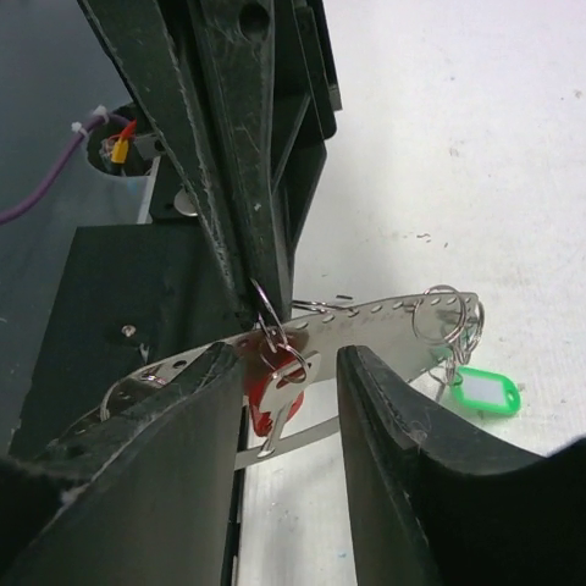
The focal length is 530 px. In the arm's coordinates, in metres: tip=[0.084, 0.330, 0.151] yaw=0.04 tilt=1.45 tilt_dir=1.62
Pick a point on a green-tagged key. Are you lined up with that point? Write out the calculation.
Green-tagged key: at (484, 390)
Where the gripper would land, going straight down: (293, 378)
Offset right in the image ≈ 0.090 m
Offset up in the image ≈ 0.045 m, ignoring height (the point only appears below the landing spot because of the viewpoint)
Image right, in the arm's axes = (cos(yaw), sin(yaw)) = (cos(0.04), sin(0.04)) = (0.999, 0.040)
Image up, in the arm's axes = (-sin(yaw), cos(yaw)) = (-0.040, 0.999)
Move = offset right · image right + offset up · image up = 0.090 · (0.999, 0.040) + 0.045 · (-0.040, 0.999) = (0.088, 0.049) m
New position = tip + move = (0.084, 0.330) + (0.088, 0.049) = (0.172, 0.379) m
Length of the move = √(0.088² + 0.049²) = 0.101 m
Lined up (within 0.02 m)? 0.101 ≥ 0.02, so no
